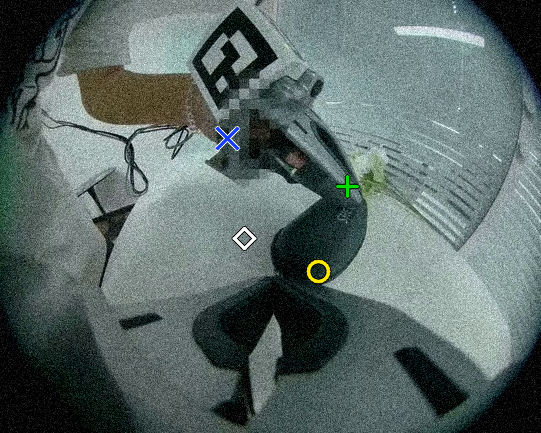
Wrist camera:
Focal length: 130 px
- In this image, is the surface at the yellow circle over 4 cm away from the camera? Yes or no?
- Yes.
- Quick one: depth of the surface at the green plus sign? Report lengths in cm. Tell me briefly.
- Roughly 12.0 cm from the viewpoint.
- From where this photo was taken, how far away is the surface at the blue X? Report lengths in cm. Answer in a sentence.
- I'd estimate 10.7 cm.
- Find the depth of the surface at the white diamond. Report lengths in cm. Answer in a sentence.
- The camera is 15.8 cm from the surface at the white diamond.
